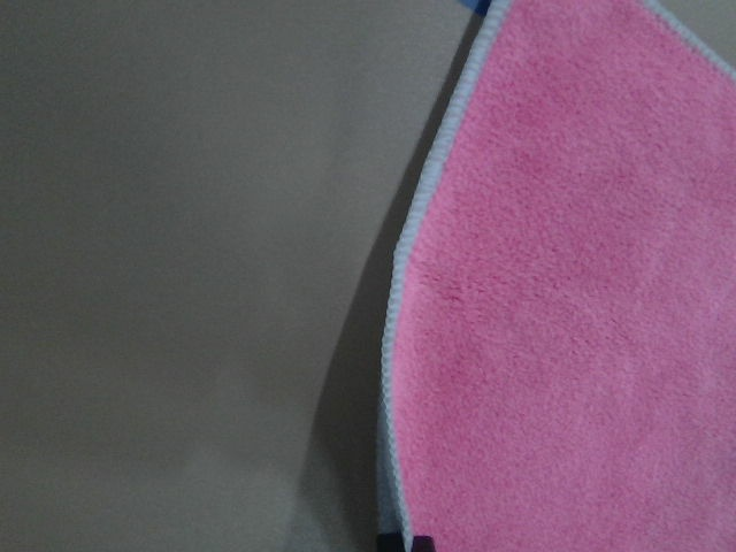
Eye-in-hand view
What's the depth of the spot at x=137, y=200 in this frame? [millimetres] Leave out the unit. 152
Would you say the spot at x=554, y=400 sits under 300 mm away from the camera? Reply YES or NO. YES.
What's the spatial distance between the spot at x=533, y=232 and the spot at x=657, y=161? [millimetres] Leave out the unit. 62
Say the depth of the spot at x=477, y=428. [millimetres] Leave out the unit. 187
how about the spot at x=168, y=496, is it farther than 360 mm from the camera
Reply YES or NO. NO.
